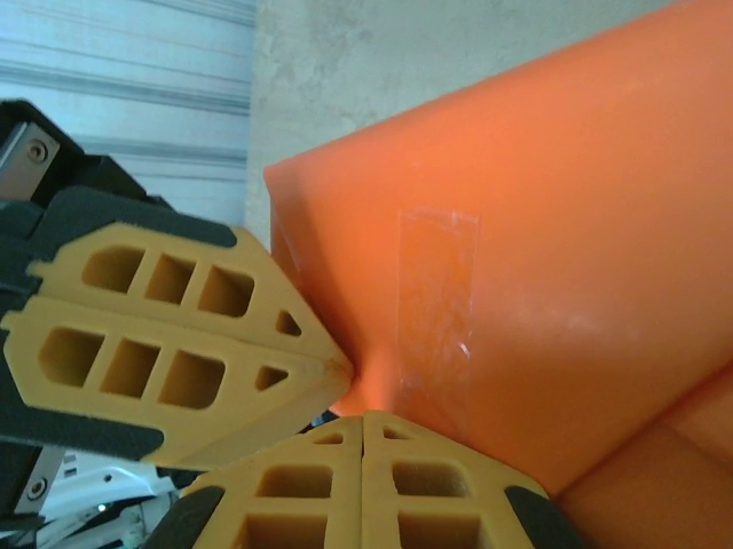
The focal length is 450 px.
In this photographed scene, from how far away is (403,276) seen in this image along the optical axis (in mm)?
86

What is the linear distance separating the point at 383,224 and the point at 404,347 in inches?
0.96

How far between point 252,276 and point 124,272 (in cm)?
2.9

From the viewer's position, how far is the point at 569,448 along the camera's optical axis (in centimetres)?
6.0

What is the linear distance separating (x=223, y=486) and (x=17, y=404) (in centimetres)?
4.6

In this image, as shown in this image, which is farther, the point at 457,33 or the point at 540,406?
the point at 457,33

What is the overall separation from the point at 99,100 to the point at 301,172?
1.842 ft

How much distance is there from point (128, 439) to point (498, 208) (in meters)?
0.07

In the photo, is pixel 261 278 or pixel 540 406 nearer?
pixel 540 406

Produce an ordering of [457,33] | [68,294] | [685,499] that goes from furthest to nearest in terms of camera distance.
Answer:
[457,33] → [68,294] → [685,499]

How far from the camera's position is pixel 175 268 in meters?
0.10

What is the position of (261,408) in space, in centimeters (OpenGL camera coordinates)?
(-2.0, -2.6, -8.6)

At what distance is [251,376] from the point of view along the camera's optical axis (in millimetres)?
88

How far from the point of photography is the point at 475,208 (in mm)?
69

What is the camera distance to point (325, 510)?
0.192 ft

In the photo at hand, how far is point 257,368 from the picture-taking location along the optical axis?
89mm

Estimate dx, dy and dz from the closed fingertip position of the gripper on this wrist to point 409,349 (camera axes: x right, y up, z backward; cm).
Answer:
(0.8, 1.9, 0.7)

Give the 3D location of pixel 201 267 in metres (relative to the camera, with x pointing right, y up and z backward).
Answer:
(-0.034, 0.001, -0.095)

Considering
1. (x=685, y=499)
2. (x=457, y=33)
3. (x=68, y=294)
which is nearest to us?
(x=685, y=499)

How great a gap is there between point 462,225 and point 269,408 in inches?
1.98

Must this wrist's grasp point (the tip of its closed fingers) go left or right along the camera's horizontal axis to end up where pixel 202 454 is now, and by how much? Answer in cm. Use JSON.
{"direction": "left", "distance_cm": 3.1}

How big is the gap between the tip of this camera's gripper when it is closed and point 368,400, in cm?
0.9

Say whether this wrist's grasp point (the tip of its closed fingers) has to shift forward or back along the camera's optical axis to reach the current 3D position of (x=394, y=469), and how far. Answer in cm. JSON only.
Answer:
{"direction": "back", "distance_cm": 2.3}

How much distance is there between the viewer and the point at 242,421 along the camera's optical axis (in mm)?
84

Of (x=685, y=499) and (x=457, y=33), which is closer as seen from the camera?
(x=685, y=499)

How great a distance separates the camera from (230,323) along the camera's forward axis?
9.2 cm

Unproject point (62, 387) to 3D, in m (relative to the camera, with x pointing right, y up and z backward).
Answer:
(-0.055, -0.021, -0.081)
